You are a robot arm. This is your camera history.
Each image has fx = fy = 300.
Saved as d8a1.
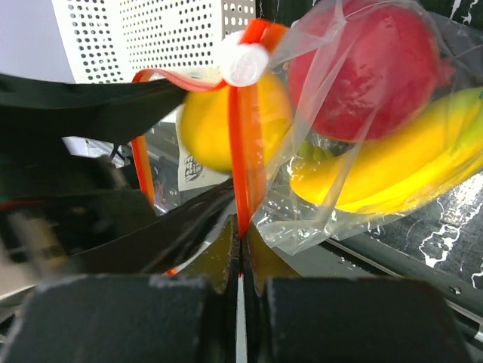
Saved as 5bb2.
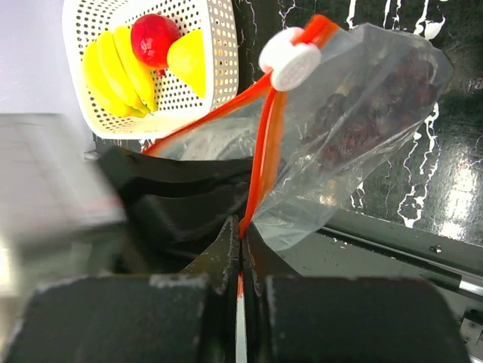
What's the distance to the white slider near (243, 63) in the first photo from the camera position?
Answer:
0.110 m.
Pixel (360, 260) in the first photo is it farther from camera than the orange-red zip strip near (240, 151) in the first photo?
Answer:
Yes.
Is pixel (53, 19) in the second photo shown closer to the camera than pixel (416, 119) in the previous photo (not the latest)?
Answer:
No.
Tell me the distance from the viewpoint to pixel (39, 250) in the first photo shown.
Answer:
0.124 m.
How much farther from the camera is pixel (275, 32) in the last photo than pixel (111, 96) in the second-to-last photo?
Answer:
0.202 m.
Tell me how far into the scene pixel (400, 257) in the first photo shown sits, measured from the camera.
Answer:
0.311 m.
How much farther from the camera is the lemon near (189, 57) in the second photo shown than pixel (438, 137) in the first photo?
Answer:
0.210 m.
